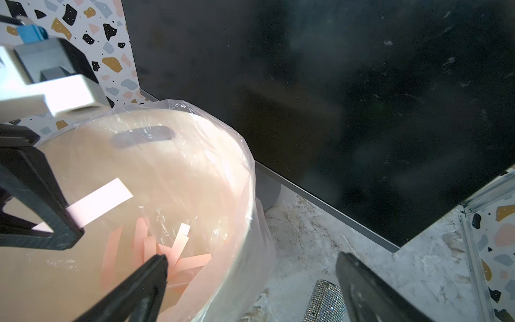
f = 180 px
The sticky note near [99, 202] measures 1.9 cm across.
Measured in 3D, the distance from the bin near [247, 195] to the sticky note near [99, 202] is 12.8 cm.
